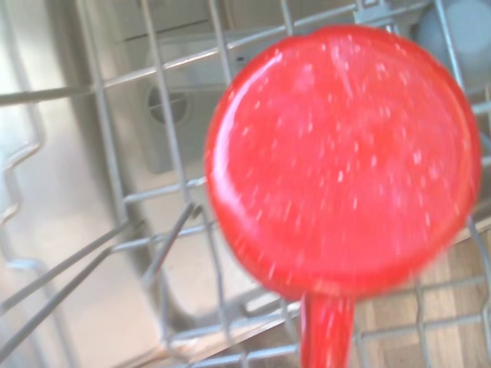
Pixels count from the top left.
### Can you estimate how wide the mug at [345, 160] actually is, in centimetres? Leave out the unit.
8.1

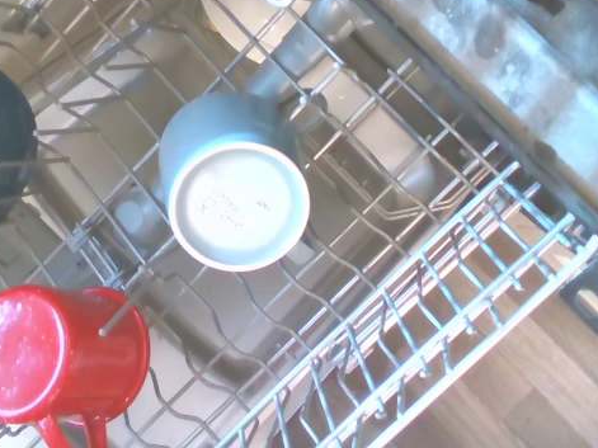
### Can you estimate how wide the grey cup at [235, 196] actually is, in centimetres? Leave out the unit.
7.8

